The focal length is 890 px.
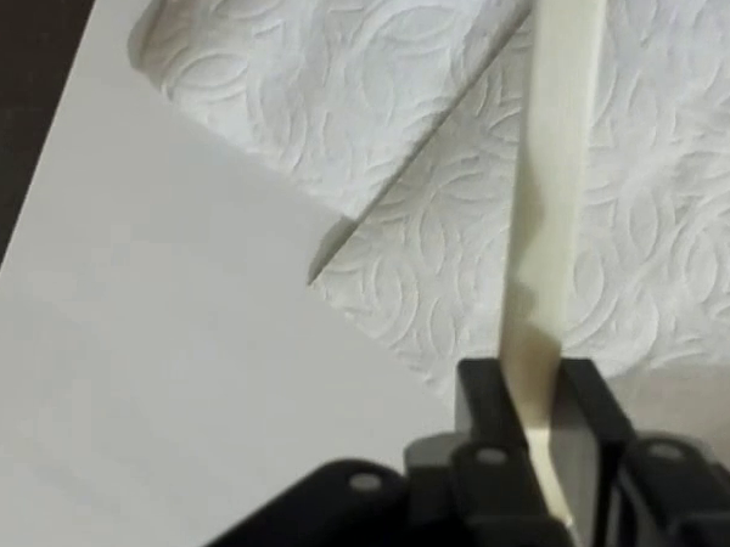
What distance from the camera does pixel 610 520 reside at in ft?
0.445

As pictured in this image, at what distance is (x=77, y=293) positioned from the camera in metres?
0.378

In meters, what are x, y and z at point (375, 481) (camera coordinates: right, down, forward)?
(0.001, 0.028, 0.119)

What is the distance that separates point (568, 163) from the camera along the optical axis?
151 mm

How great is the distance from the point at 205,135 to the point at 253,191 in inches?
1.09

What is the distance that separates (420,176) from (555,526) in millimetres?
232

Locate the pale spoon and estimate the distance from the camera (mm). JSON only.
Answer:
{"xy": [551, 167], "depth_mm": 152}

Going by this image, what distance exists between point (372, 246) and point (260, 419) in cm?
9.4

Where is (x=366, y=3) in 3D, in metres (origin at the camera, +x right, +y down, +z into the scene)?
(0.001, -0.092, 0.309)

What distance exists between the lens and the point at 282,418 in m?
0.373

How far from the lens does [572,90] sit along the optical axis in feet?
0.482

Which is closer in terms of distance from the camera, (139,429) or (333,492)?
(333,492)

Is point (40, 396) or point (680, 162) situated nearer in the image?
point (680, 162)

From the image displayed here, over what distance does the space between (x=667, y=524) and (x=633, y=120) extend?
0.214 m

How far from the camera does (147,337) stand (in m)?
0.375

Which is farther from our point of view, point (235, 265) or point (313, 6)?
point (235, 265)

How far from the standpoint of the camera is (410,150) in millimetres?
324

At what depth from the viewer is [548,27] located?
0.471 feet
